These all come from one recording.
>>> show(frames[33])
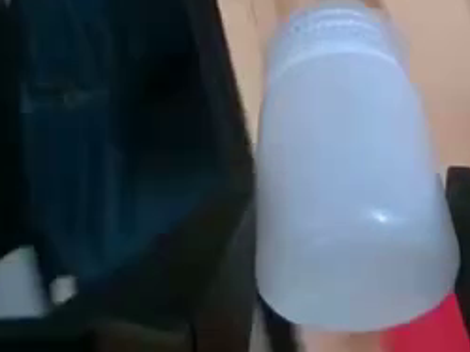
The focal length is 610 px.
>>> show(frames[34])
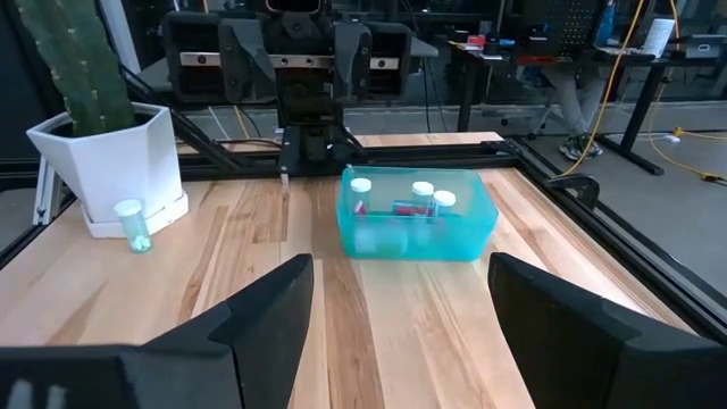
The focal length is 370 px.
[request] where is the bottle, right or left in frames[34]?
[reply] left
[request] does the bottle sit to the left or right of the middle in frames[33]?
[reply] right
